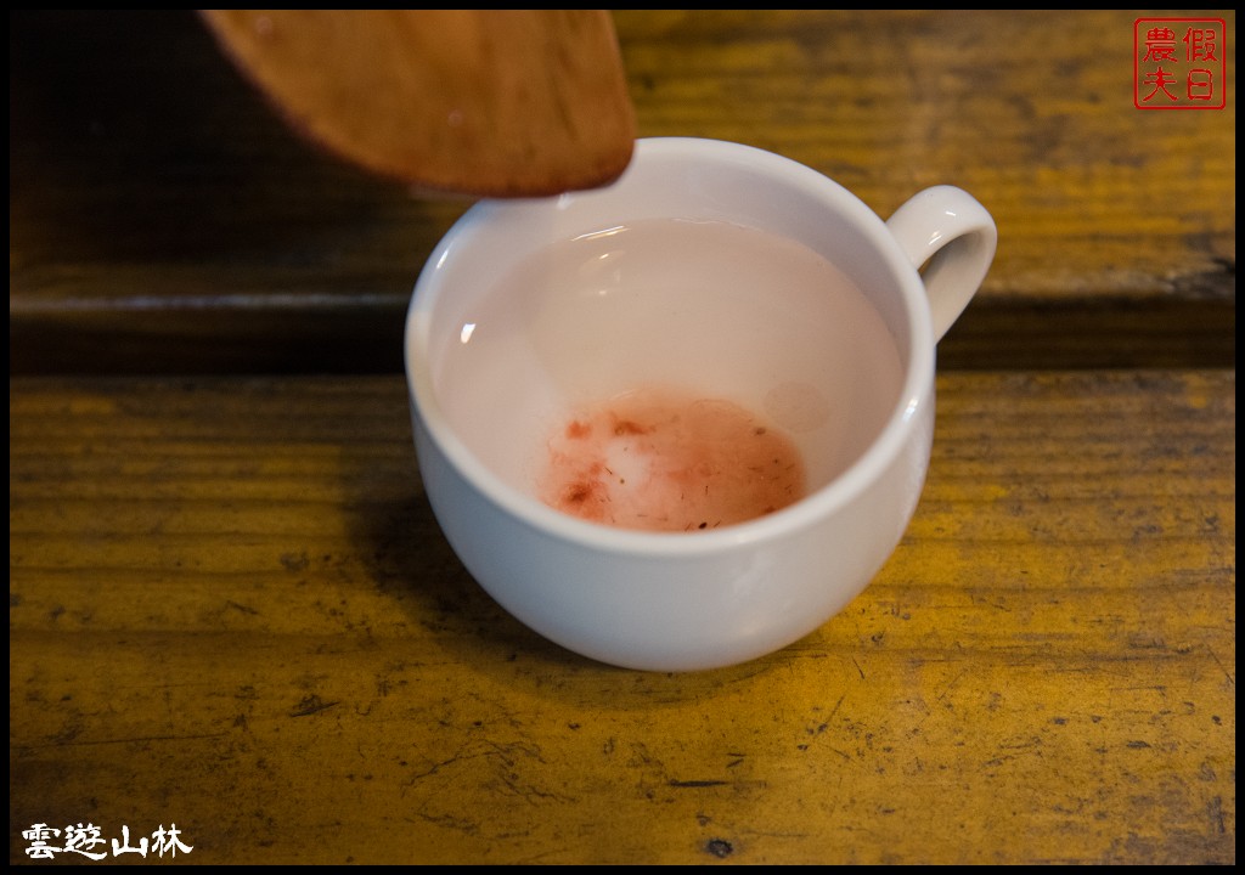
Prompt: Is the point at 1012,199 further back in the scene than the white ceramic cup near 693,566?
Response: Yes.

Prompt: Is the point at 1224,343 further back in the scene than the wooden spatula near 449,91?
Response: Yes.

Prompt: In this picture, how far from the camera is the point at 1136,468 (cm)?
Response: Around 36.6 centimetres.

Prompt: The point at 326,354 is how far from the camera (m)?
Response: Maybe 0.398 metres.

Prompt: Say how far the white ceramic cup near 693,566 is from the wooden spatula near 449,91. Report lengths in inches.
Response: About 3.2 inches.

